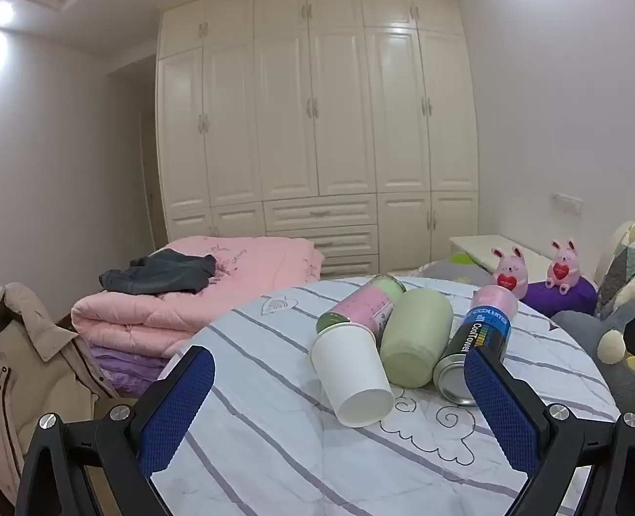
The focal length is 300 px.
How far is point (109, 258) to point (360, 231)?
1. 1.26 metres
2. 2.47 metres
2. 2.47 metres
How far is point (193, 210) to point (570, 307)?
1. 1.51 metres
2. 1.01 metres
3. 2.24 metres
3. 2.24 metres
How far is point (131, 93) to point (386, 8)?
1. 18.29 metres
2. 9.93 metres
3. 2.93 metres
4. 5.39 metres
3. 2.93 metres
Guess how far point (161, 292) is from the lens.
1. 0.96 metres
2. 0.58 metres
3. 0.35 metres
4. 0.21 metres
1. 0.96 metres
